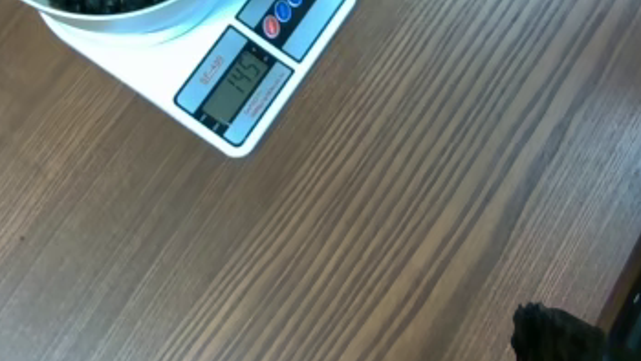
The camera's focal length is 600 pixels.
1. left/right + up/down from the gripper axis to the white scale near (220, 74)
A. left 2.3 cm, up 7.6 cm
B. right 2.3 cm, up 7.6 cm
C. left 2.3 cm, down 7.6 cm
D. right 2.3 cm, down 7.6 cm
C
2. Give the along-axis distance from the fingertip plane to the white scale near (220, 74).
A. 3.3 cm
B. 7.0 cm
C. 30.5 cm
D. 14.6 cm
C
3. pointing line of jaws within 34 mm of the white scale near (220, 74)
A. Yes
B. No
B
